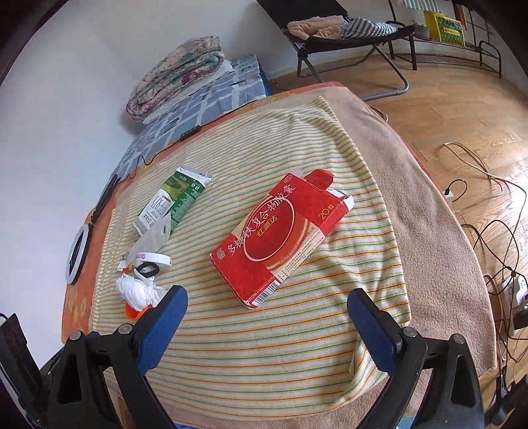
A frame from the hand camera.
Q1. What would the red box measure tip to tip, in inches?
A1. 6.1

